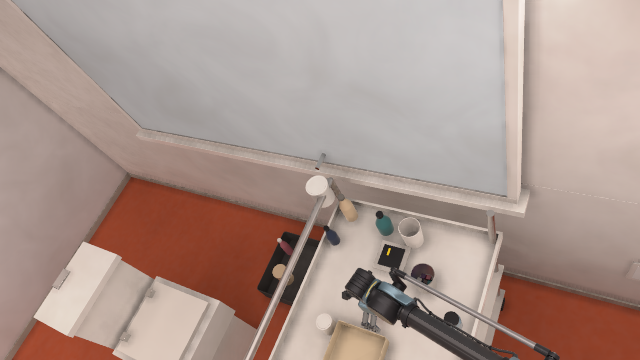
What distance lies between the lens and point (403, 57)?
1.317 meters

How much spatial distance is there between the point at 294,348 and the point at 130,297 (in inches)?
43.63

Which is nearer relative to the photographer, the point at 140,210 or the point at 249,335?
the point at 249,335

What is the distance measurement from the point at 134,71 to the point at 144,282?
1.152 m

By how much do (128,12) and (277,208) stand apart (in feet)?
5.570

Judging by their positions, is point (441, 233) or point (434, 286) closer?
point (434, 286)

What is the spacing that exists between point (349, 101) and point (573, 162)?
750mm

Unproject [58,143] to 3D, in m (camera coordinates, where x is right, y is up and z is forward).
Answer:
(-1.846, 0.258, 3.332)

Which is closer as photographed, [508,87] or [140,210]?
[508,87]

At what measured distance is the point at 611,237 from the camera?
1.807 metres

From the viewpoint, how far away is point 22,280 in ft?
10.782

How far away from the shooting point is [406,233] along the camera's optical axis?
193.5 cm

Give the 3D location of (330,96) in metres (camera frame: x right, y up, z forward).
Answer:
(0.036, 0.288, 1.628)

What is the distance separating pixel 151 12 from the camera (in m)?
1.625

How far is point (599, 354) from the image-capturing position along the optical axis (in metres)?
2.188

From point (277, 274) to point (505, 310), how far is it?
122.6 cm

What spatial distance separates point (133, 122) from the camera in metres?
2.616

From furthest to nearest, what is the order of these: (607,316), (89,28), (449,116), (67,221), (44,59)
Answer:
(67,221) > (44,59) > (607,316) > (89,28) > (449,116)

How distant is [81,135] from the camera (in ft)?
11.392

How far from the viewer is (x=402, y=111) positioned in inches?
60.48

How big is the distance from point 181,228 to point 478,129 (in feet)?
8.307

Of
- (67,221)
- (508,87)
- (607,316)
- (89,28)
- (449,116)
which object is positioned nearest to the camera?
(508,87)

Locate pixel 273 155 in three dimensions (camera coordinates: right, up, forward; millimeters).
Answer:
(-221, 116, 2239)
